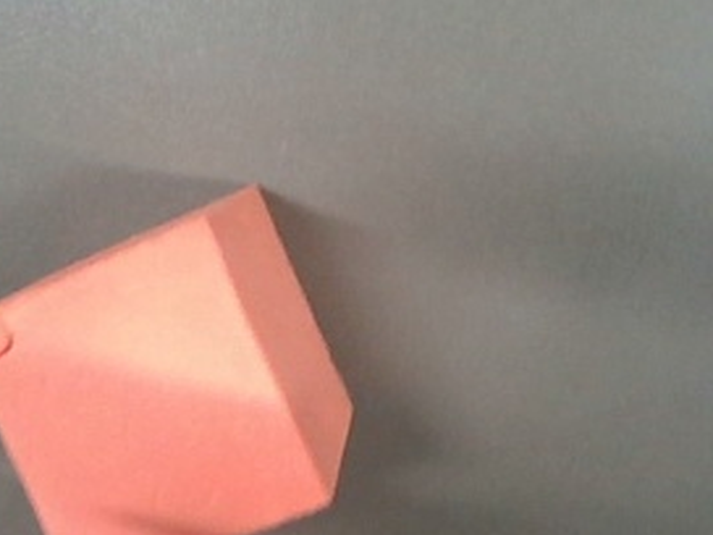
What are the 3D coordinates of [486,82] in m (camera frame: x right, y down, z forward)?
(0.029, -0.042, 0.240)

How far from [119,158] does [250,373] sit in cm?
8.0

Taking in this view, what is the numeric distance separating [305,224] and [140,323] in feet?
0.217

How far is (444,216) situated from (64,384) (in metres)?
0.100

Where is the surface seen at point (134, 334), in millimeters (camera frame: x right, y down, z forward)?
(-43, 13, 194)

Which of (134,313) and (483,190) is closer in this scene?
(134,313)

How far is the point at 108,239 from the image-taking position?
251 millimetres

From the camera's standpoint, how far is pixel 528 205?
0.807ft

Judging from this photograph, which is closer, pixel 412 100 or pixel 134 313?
pixel 134 313

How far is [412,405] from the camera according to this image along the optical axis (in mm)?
257

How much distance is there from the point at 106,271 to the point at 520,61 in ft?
0.354

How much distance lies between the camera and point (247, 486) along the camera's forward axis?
0.199 metres

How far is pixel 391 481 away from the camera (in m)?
0.261

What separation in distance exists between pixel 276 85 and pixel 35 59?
0.196 ft

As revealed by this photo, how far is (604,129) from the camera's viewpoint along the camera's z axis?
242 millimetres

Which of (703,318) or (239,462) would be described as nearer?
(239,462)

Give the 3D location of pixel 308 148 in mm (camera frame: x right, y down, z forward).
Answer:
(-12, -28, 245)

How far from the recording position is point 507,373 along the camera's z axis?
0.254m

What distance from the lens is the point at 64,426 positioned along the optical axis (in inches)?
7.80

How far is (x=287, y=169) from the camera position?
246 millimetres

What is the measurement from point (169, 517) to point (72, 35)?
0.118 metres
